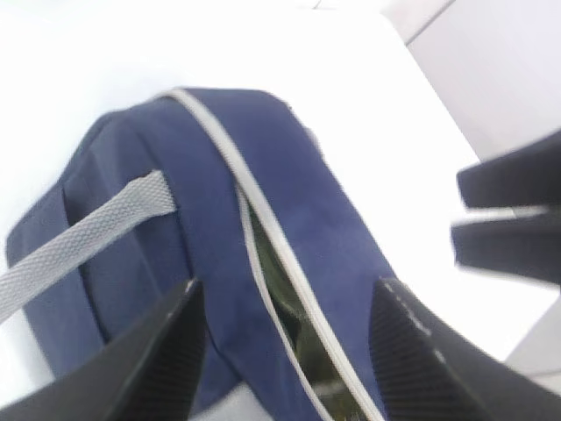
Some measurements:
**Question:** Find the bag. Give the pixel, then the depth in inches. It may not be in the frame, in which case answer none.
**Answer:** <184, 229>, 7 in

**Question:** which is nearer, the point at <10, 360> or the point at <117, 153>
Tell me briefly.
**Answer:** The point at <117, 153>, I think.

